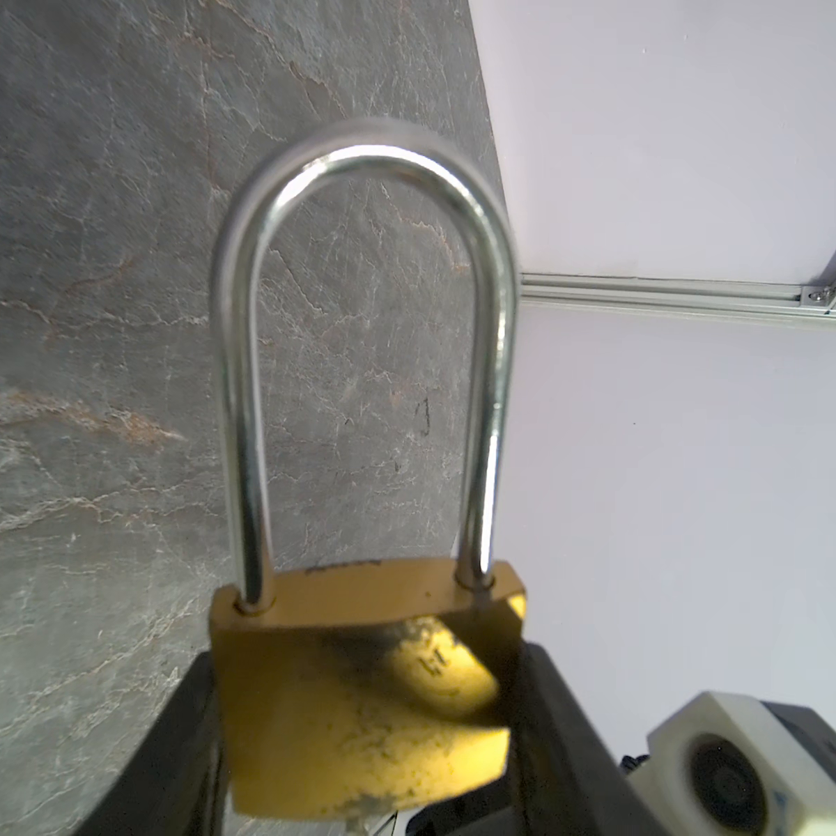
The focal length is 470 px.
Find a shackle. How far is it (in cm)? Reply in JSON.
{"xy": [356, 149], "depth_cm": 6.3}
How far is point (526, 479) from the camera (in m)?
0.686
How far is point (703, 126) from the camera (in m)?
0.466
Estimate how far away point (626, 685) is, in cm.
57.2
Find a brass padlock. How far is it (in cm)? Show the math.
Position in the image: (365, 657)
Opposite edges: (226, 469), (497, 469)
Apparent size = 497 - 226 = 271 px
True size ~ 4.6 cm
Distance from the camera = focal length * true size / apparent size = 470 * 4.6 / 271 = 8.0 cm
